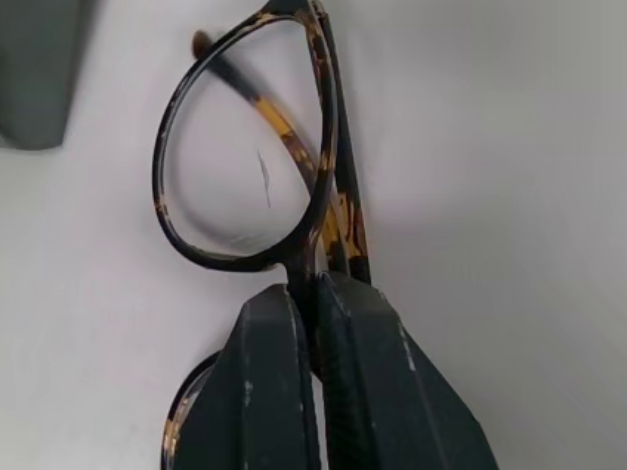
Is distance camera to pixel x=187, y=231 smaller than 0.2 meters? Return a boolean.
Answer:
True
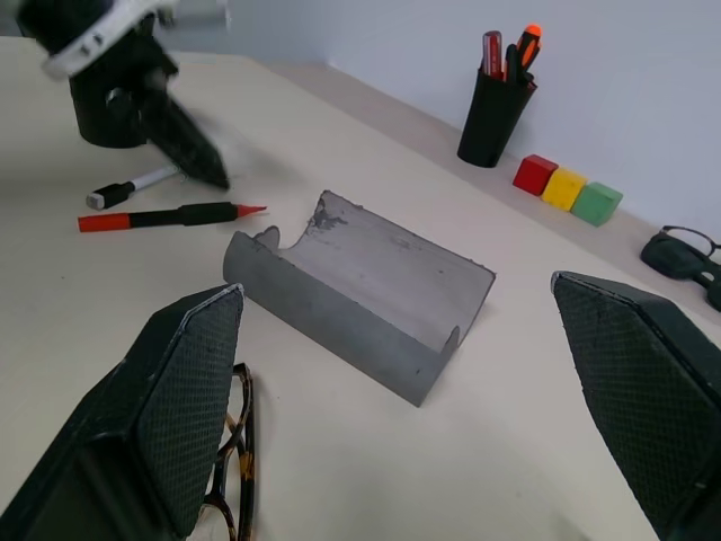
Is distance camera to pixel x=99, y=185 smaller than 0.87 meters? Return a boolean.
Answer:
True
